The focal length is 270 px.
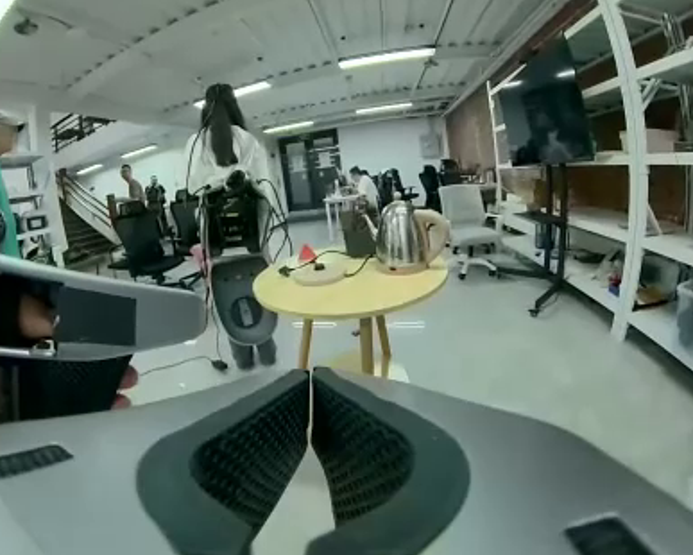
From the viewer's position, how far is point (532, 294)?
6.534ft

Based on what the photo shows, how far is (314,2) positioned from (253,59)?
4.608 ft

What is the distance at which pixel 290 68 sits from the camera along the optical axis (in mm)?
3348

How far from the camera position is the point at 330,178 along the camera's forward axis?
518.9cm

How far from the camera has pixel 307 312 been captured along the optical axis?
595 mm

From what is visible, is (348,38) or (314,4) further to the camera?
(348,38)

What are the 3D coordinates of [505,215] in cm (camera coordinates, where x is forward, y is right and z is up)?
(267.5, 172.2, 61.1)

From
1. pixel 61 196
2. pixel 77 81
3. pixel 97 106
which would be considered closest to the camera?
pixel 77 81

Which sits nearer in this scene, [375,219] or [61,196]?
[375,219]

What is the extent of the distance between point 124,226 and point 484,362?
131.92 inches

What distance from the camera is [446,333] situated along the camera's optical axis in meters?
1.725

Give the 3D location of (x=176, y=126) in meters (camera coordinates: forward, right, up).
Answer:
(3.949, -3.175, 2.788)

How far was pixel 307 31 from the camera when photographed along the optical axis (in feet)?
7.853

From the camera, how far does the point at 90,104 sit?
2.318 meters

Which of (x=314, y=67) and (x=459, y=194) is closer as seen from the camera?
(x=459, y=194)

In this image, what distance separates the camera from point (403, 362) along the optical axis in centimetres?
152.7

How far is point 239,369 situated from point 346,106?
5001 mm

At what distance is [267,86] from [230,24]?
3.491ft

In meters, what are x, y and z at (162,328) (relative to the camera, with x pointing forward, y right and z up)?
(0.103, -0.080, -0.025)

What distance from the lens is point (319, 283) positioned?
736 mm

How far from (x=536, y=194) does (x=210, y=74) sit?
4.404 metres

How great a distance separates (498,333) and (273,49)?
12.950 ft

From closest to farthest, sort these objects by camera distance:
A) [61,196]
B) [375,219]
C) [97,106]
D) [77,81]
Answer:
[375,219] < [77,81] < [97,106] < [61,196]
